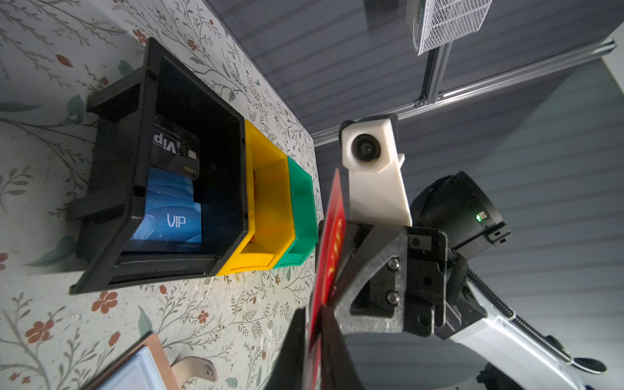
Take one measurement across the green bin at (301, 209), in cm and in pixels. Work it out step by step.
Actual size ≈ 18.3 cm
Edges: (294, 265), (305, 172)
Size in pixels = √((305 - 294)² + (265 - 172)²) = 94 px
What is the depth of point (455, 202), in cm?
20.4
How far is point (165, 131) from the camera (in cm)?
24.0
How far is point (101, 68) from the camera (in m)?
0.209
